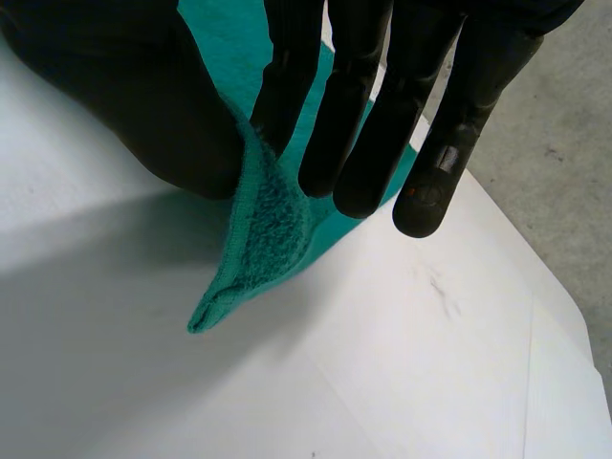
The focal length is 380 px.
What's the distance to the spot at pixel (387, 386) from the camera position?
20.3 centimetres
What's the distance to the spot at pixel (536, 396) from the camera position?
30.8 centimetres
What's the distance to the table at (402, 362) from the camera position?
22.2 centimetres
What's the distance to the spot at pixel (207, 445) from the camera position?
12.9 centimetres
What's the distance to the spot at pixel (327, 297) from the camera position?
21.2 centimetres
What's the distance to the spot at pixel (170, 252) from the camera position?
16.3 centimetres
Estimate the distance that separates the table at (402, 362) and the spot at pixel (170, 252).
14.7 centimetres
